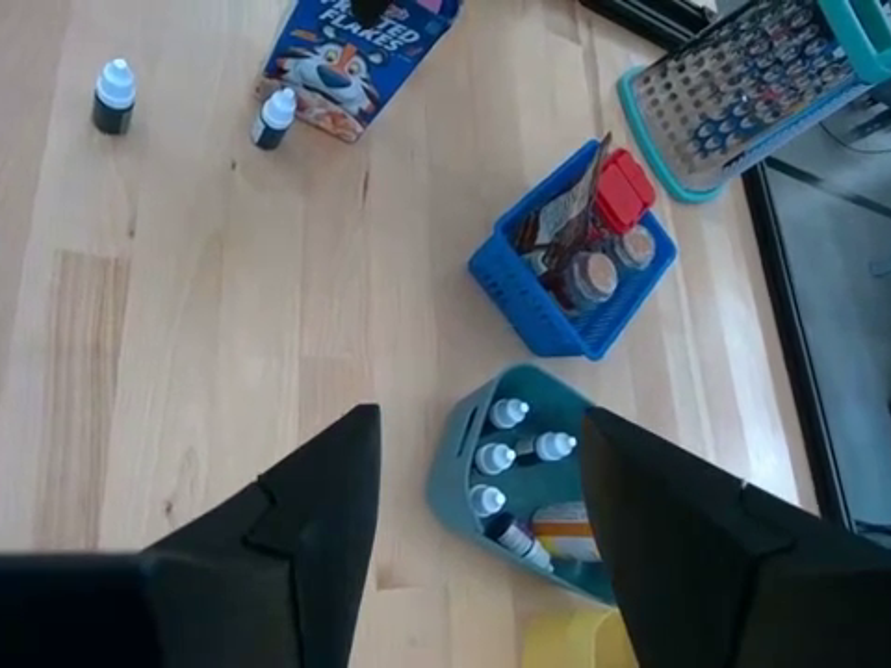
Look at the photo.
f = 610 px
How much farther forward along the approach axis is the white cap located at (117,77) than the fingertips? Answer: around 23.1 cm
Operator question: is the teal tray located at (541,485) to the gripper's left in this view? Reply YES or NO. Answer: NO
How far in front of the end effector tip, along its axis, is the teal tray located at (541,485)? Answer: around 25.3 cm
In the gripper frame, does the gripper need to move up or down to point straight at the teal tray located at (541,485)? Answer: down
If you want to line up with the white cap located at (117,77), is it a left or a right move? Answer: left
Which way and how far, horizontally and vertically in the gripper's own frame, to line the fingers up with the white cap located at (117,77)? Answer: 16.8 cm to the left / 7.0 cm up
